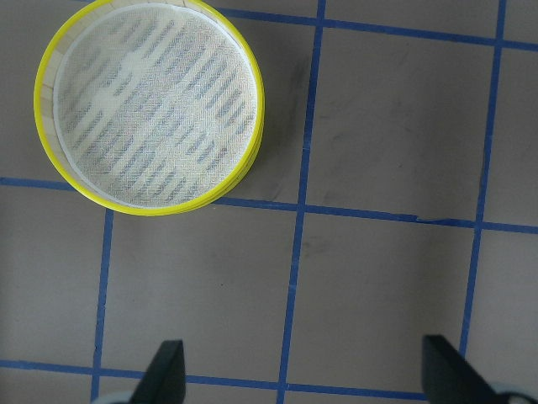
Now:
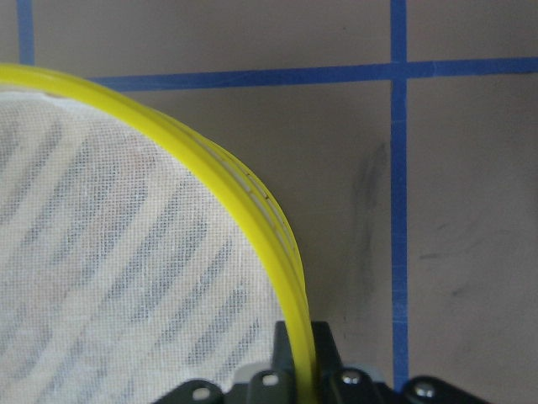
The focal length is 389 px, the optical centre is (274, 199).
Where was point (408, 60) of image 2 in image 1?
[325, 17]
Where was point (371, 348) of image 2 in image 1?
[290, 161]
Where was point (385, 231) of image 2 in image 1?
[304, 101]
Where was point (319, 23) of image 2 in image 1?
out of view
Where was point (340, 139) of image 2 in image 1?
[287, 52]
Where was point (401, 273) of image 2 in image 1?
[309, 124]
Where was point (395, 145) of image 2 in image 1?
[314, 58]
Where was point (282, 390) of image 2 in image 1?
on the gripper
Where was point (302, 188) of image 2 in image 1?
[265, 74]
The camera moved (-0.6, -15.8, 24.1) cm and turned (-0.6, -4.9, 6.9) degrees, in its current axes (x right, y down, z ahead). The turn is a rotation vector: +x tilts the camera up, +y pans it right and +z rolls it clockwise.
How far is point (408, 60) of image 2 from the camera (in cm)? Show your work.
Same point in image 1: (325, 17)
Lens distortion: small
Corrected for the turn = (325, 17) rotated by (0.6, 4.9, -6.9) degrees = (337, 3)
Parallax in x = 337 − 408 = -71 px
Pixels from centre = 337 − 274 = 63 px
Depth = (focal length × move right − pixels from centre × move ahead) ÷ parallax = (389 × (-0.6) − 63 × 24.1) ÷ (-71) = (-233.4 − 1518.3) ÷ (-71) = -1751.7 ÷ (-71) = 24.7 cm
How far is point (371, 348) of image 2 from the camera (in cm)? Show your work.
Same point in image 1: (290, 161)
Lens distortion: small
Corrected for the turn = (290, 161) rotated by (0.6, 4.9, -6.9) degrees = (318, 153)
Parallax in y = 153 − 348 = -195 px
Pixels from centre = 153 − 199 = -46 px
Depth = (focal length × move down − pixels from centre × move ahead) ÷ parallax = (389 × (-15.8) − (-46) × 24.1) ÷ (-195) = (-6146.2 − (-1108.6)) ÷ (-195) = -5037.6 ÷ (-195) = 25.8 cm
